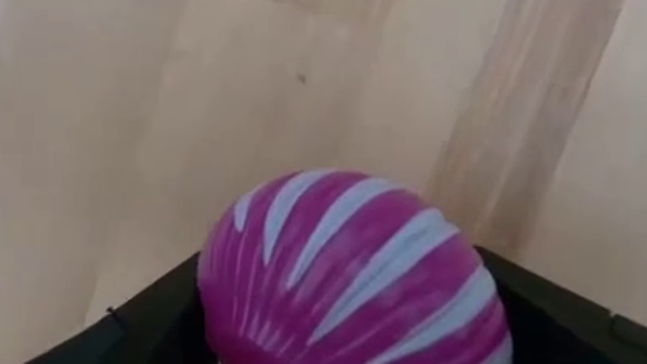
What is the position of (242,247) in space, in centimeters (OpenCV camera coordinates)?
(-1.2, 1.0, 7.8)

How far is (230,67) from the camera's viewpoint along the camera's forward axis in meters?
0.126

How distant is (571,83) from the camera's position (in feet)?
0.391

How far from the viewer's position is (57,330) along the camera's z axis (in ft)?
0.440

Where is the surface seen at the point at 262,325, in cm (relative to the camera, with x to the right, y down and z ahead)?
(-0.9, 2.0, 7.3)

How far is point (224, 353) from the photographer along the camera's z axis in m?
0.079

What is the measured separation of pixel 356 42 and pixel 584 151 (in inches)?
2.18

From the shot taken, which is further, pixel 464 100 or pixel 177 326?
pixel 464 100

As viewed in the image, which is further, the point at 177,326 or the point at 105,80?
the point at 105,80

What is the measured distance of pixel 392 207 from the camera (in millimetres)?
77

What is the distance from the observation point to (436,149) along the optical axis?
0.402ft

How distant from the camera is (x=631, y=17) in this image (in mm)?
117

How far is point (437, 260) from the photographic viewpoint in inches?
2.87

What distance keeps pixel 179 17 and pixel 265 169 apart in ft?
0.139

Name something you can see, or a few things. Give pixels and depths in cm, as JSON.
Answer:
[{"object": "fruit", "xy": [356, 318], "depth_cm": 6.9}]

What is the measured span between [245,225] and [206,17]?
6.7 cm

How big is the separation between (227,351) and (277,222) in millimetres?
21

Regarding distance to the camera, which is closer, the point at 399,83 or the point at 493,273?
the point at 493,273
